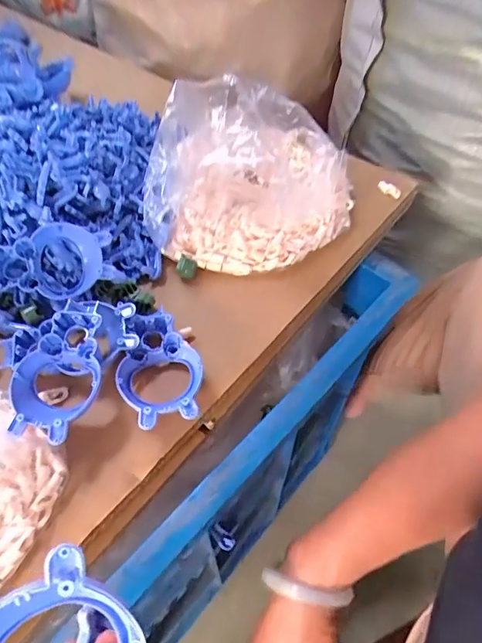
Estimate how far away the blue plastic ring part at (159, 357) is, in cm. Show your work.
Endpoints: (153, 313), (153, 428)
Physical span ≈ 8.6 cm
Span in the image = 428 - 313 = 115 px
Focal length ≈ 450 px
Distance = focal length · physical span / span in the image = 450 · 8.6 / 115 = 33.7 cm
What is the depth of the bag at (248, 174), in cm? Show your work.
Endpoints: (143, 185), (351, 186)
Physical span ≈ 19.1 cm
Span in the image = √((351 - 143)² + (186 - 185)²) = 208 px
Distance = focal length · physical span / span in the image = 450 · 19.1 / 208 = 41.3 cm
